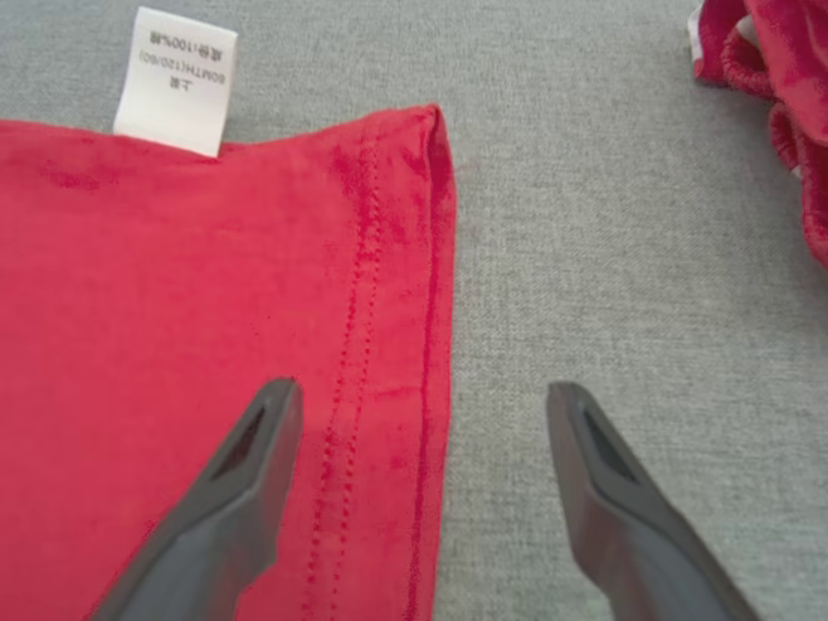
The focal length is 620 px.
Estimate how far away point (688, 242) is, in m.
0.154
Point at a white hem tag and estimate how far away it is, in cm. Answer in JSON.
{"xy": [180, 57], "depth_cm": 15.4}
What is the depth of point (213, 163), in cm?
16.0
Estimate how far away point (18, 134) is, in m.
0.159
